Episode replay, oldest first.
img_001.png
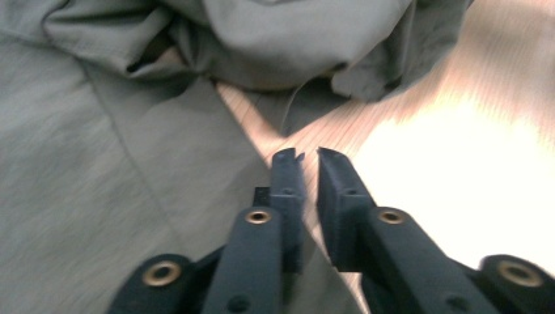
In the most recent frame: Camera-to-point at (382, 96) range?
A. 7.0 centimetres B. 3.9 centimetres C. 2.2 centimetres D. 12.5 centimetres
D
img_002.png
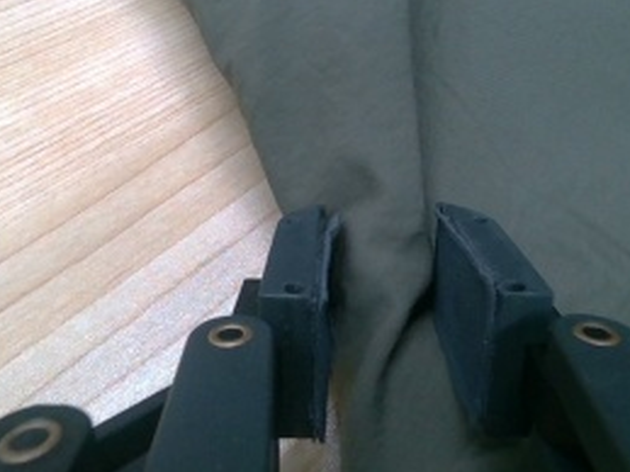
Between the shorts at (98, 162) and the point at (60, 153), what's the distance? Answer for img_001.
1.3 centimetres
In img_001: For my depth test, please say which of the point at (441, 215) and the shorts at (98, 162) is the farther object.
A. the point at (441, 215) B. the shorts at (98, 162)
A
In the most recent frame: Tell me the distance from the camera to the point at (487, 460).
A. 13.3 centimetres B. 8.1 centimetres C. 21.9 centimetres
B
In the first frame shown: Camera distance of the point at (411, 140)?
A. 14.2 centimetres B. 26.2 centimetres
A
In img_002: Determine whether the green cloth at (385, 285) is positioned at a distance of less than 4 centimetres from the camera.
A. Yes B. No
B
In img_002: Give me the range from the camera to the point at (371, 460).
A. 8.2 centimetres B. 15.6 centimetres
A
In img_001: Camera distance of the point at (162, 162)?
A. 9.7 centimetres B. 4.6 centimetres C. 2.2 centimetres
A
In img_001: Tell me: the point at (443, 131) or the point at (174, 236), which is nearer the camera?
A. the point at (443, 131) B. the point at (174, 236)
B
